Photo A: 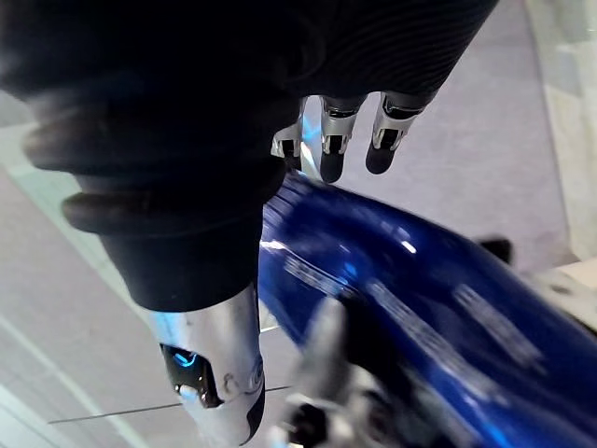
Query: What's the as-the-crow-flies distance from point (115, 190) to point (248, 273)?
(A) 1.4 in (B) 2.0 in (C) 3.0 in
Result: A
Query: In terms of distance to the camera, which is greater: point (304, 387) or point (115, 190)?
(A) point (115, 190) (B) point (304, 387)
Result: B
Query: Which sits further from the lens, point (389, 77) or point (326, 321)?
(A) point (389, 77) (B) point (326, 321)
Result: B
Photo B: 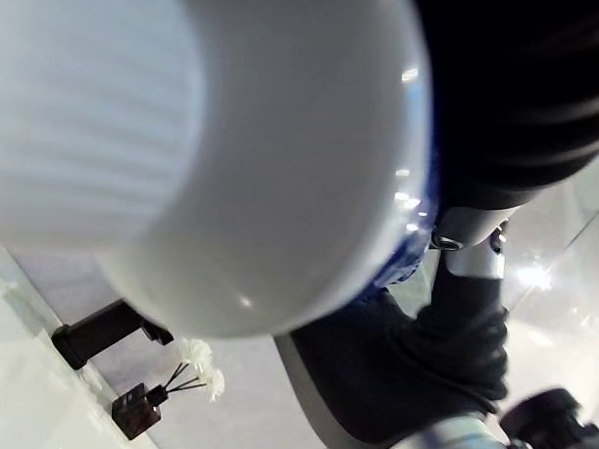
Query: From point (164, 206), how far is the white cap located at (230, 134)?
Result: 0.7 in
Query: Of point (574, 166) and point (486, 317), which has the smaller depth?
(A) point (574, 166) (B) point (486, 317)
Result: A
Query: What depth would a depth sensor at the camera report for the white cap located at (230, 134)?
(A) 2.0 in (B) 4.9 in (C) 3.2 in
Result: A
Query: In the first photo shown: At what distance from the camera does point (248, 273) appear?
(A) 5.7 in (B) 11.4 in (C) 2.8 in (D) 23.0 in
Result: C
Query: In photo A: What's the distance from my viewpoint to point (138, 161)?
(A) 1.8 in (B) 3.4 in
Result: A
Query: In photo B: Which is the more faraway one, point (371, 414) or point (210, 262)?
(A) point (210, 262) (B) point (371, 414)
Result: B
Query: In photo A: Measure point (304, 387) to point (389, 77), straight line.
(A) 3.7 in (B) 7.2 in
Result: A
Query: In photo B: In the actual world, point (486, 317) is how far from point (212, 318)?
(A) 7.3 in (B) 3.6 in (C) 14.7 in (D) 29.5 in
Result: A
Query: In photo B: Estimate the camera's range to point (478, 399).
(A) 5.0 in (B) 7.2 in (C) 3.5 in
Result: B
